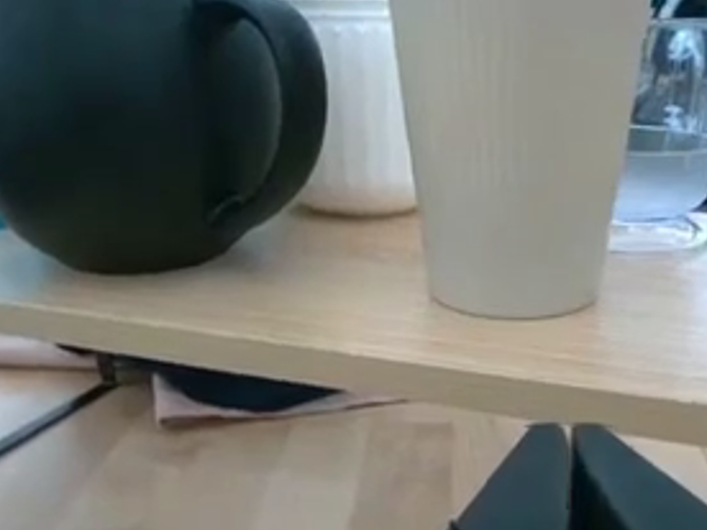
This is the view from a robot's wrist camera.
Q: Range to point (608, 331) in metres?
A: roughly 0.235 m
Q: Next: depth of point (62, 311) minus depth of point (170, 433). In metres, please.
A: roughly -0.230 m
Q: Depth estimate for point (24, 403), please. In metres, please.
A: roughly 0.553 m
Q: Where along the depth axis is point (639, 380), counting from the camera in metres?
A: roughly 0.201 m
